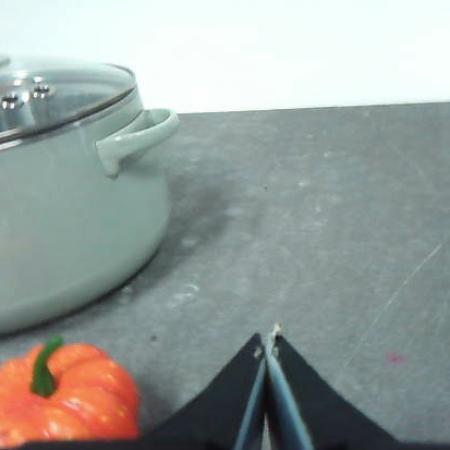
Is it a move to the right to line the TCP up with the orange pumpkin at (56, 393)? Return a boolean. False
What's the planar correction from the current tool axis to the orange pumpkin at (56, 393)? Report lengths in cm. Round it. The gripper should go 10 centimeters left and 7 centimeters down.
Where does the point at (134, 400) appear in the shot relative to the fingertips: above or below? In the shot, the point at (134, 400) is below the fingertips.
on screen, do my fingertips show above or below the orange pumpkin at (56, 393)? The fingertips appear above the orange pumpkin at (56, 393) in the picture.
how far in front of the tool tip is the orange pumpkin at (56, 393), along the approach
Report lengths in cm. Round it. 8 centimeters ahead.
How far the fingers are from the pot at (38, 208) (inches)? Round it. It measures 9 inches.
